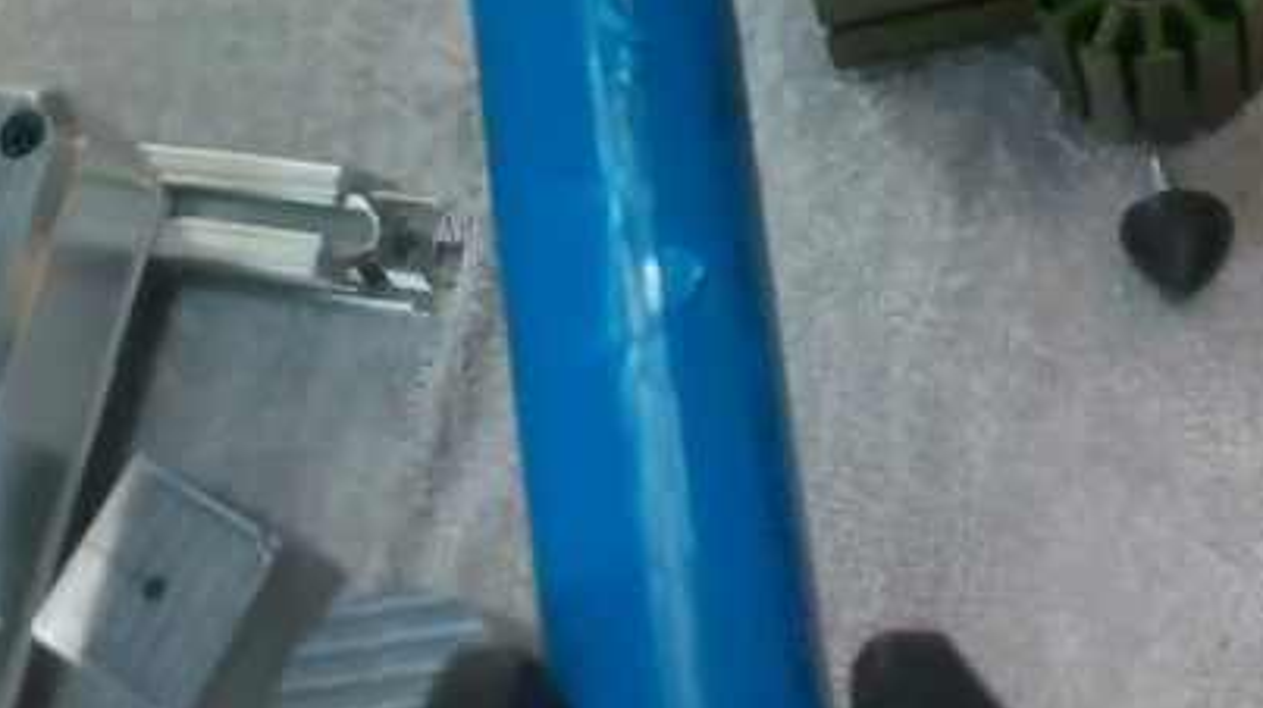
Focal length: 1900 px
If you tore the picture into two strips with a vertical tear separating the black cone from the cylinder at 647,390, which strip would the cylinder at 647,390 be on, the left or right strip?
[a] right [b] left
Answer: b
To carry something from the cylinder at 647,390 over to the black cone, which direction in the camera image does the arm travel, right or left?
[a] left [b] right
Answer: b
